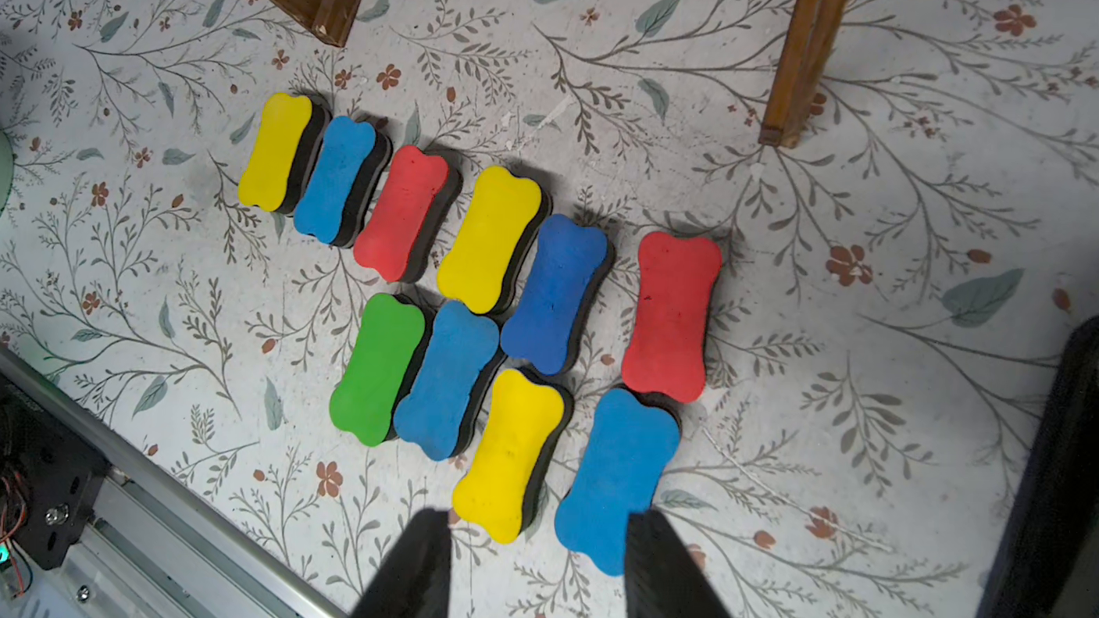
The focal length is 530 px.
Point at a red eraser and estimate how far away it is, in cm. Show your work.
Location: (677, 267)
Edges: (636, 312), (706, 322)
Size in pixels = sqrt((706 - 636)**2 + (322 - 312)**2) = 71 px
True size ~ 3.2 cm
Distance = focal length * true size / size in pixels = 530 * 3.2 / 71 = 23.9 cm
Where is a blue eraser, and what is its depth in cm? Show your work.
Location: (636, 433)
Edges: (579, 465), (652, 496)
Size in pixels = sqrt((652 - 579)**2 + (496 - 465)**2) = 79 px
True size ~ 3.4 cm
Distance = focal length * true size / size in pixels = 530 * 3.4 / 79 = 22.8 cm
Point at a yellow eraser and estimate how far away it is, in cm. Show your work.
Location: (495, 498)
Edges: (478, 446), (544, 470)
Size in pixels = sqrt((544 - 478)**2 + (470 - 446)**2) = 70 px
True size ~ 3.4 cm
Distance = focal length * true size / size in pixels = 530 * 3.4 / 70 = 25.7 cm
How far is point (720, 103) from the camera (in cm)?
27.7
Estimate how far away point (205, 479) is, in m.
0.330
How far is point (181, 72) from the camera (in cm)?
40.9
